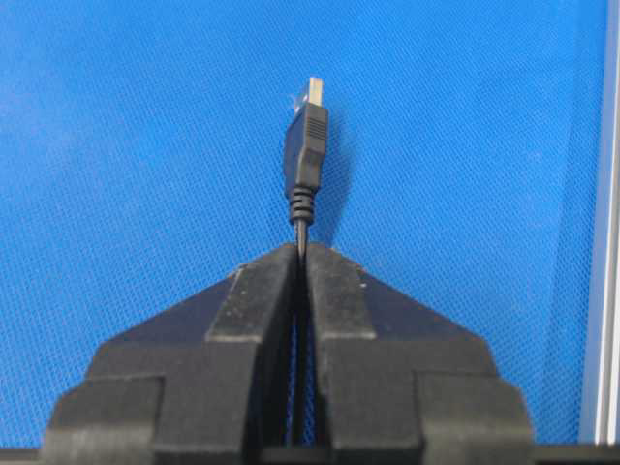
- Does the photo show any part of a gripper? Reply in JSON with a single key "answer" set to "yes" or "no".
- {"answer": "yes"}
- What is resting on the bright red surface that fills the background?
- The background surface is blue, not red, and a cable with a connector is over it.
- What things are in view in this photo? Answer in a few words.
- USB cable, black gripper fingers, blue surface, pale strip
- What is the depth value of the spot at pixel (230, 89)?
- Around 203 millimeters.
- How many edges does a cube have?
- A cube has 12 edges.
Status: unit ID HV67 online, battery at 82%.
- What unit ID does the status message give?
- The unit ID is HV67.
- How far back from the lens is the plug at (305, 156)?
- Looks like 155 millimeters.
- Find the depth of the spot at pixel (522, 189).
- Roughly 190 millimeters.
